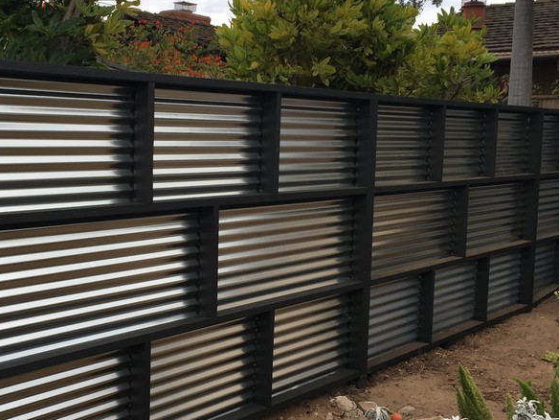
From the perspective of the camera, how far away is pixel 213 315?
14.2ft

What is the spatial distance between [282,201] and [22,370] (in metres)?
2.02

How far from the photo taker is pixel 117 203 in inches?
149

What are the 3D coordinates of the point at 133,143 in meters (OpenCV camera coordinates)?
(-0.71, -0.32, 3.87)

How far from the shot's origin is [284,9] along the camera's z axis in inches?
245

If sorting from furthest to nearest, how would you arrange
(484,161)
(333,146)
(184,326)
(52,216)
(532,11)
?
(532,11) > (484,161) > (333,146) > (184,326) > (52,216)

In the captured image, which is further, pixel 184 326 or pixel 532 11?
pixel 532 11

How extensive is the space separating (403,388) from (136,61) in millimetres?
4720

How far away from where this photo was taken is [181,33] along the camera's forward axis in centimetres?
1528

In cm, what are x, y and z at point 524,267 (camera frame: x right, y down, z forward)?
(247, 58, 846)

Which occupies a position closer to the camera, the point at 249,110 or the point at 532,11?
the point at 249,110

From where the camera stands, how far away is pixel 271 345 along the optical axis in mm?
4835

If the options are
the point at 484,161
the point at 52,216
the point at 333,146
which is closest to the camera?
the point at 52,216

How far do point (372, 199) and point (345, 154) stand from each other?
0.38 m

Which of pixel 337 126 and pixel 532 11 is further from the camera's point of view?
pixel 532 11

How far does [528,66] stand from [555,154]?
321 centimetres

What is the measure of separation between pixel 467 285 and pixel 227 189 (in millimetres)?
3646

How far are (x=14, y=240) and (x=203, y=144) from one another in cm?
129

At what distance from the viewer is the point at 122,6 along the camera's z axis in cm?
506

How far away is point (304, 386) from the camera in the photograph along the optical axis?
524 cm

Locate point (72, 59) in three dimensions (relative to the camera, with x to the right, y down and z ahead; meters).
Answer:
(-1.22, -0.88, 4.67)

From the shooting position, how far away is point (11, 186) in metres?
3.30

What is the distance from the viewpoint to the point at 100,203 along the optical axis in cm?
372
